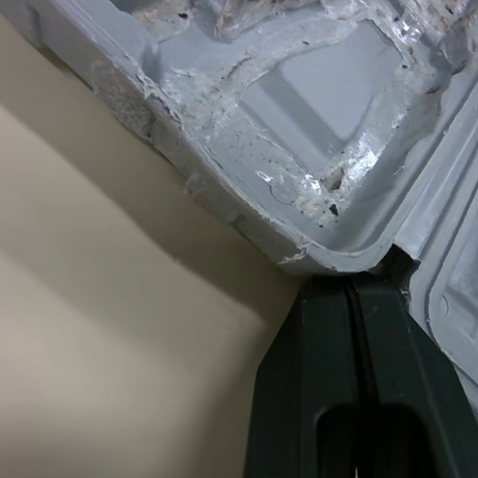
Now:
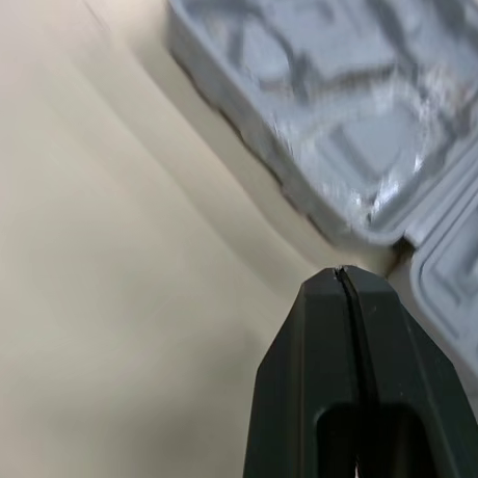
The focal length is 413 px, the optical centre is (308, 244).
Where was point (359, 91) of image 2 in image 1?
[303, 4]
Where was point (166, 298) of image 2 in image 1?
out of view
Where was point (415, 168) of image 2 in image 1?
[396, 121]
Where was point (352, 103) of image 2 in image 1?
[293, 27]
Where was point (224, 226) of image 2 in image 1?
[80, 264]
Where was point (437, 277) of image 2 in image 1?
[448, 291]
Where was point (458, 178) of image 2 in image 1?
[462, 129]
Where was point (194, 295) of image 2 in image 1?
[22, 412]
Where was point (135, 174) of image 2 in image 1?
out of view
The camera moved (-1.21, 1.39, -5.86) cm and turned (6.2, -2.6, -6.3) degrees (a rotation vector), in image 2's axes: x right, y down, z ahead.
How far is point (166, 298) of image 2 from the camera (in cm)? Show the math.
Match in image 1: out of view, so can't triangulate
Estimated depth ≈ 11.9 cm
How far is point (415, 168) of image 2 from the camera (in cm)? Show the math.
Match in image 1: (396, 121)
Lens distortion: small
With the camera's turn undone = (396, 121) rotated by (-6.2, 2.6, 6.3) degrees = (424, 178)
Disparity in y = 178 - 168 = 10 px
Pixels from centre = 178 - 244 = -66 px
Depth = (focal length × move down - pixels from centre × move ahead) / disparity = (413 × 1.39 - (-66) × (-5.86)) / 10 = (574.07 - 386.76) / 10 = 187.31 / 10 = 18.7 cm
